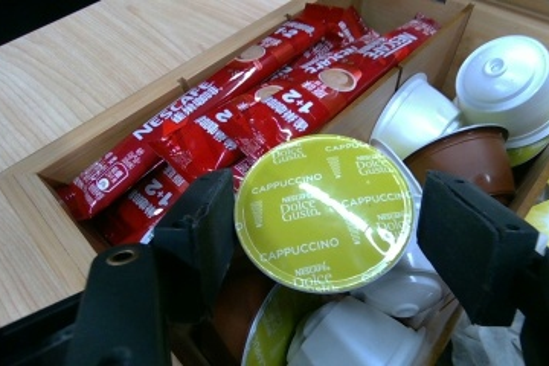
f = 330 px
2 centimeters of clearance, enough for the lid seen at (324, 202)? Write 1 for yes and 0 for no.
0
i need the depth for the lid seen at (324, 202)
3.3 inches.
